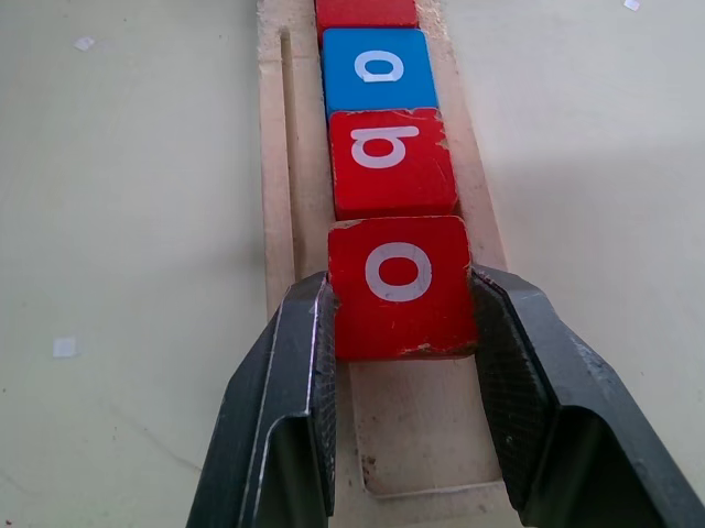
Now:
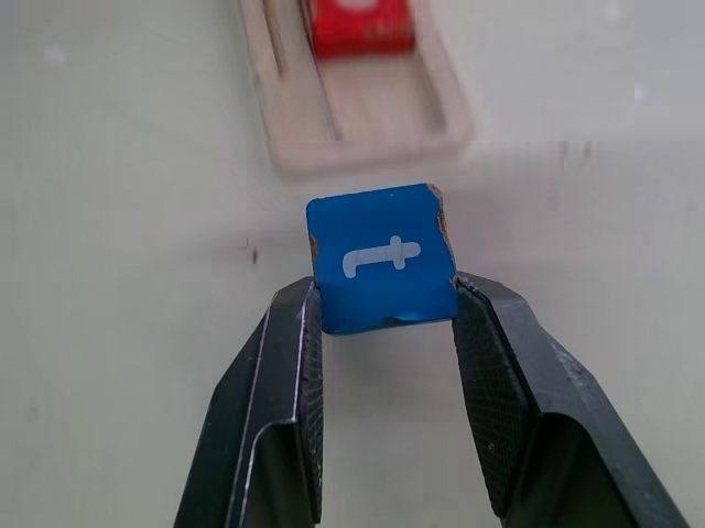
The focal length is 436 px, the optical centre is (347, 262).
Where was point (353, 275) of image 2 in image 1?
moved
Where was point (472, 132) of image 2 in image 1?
hidden
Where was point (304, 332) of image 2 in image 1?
on the gripper
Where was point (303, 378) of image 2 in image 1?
on the gripper
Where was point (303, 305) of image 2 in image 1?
on the gripper
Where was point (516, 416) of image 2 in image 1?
on the gripper
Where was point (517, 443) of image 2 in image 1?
on the gripper
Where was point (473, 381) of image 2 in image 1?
on the gripper
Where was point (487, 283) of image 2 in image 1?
on the gripper
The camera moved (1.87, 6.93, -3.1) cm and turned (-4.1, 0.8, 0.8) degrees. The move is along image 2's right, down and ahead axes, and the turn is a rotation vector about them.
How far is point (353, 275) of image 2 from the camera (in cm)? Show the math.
Match in image 1: it moved, so can't triangulate
Depth ≈ 9.9 cm
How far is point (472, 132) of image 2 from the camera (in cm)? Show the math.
Match in image 1: hidden, so can't triangulate
Depth ≈ 13.7 cm
